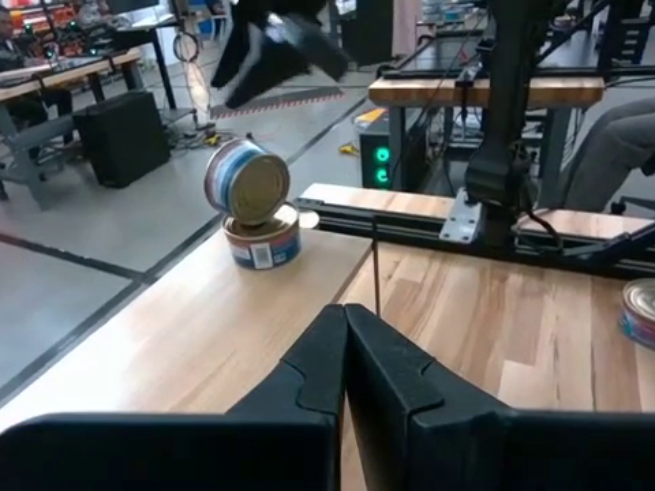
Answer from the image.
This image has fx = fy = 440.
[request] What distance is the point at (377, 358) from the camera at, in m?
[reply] 0.076 meters
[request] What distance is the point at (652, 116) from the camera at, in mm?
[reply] 1763 millimeters
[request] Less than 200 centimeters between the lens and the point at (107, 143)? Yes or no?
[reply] No
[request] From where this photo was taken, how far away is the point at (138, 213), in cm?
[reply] 287.8 centimeters
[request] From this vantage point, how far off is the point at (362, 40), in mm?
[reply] 5265 millimeters
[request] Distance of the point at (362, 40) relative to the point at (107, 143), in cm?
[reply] 338.9 centimeters
